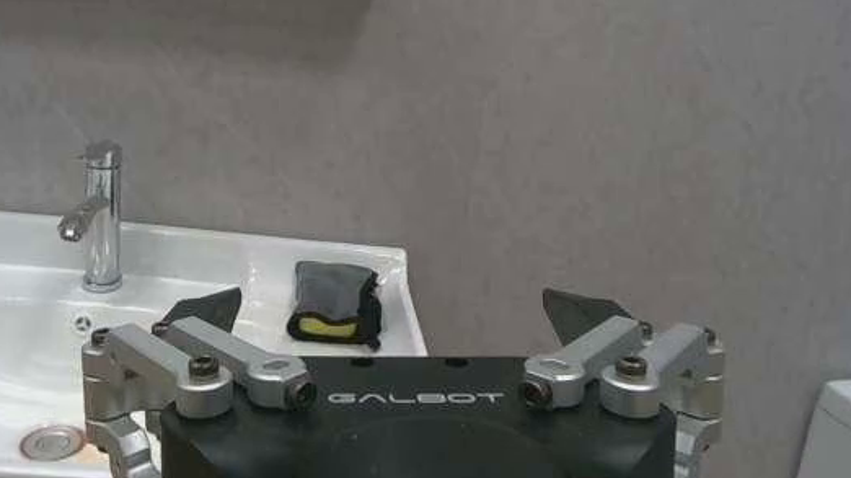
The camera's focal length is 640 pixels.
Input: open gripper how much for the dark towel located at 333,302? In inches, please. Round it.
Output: 4 inches
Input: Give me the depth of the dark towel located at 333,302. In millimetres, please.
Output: 755 millimetres
